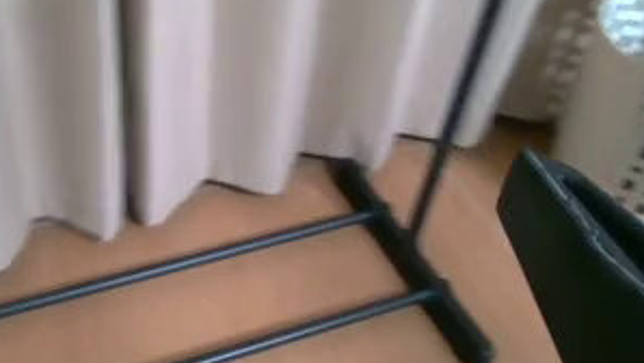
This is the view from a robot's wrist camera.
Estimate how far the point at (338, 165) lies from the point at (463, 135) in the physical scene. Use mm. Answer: 227
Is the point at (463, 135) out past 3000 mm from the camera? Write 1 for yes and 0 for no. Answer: 0
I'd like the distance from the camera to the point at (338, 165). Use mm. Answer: 1246
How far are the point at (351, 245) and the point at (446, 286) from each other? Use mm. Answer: 159
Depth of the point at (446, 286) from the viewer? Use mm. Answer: 1068
